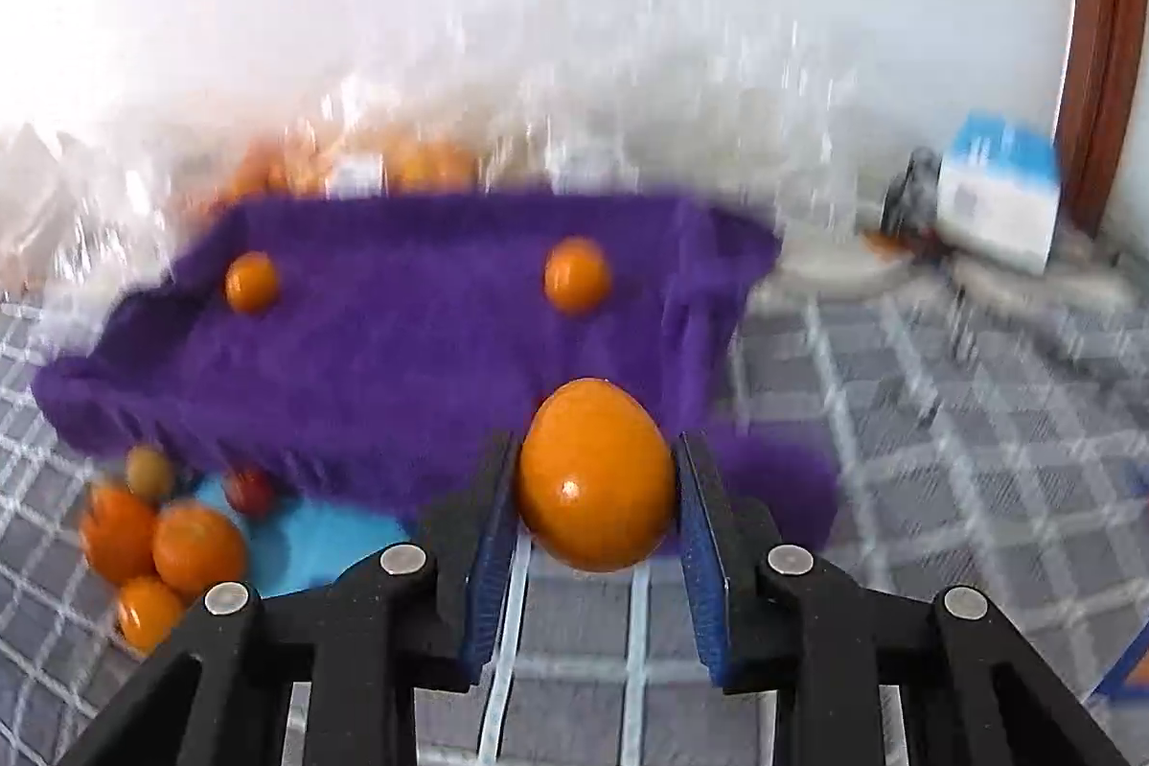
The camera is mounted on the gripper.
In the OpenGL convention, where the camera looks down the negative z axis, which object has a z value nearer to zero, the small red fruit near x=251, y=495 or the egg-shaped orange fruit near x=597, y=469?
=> The egg-shaped orange fruit.
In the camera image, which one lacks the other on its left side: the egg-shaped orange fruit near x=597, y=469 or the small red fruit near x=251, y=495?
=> The small red fruit.
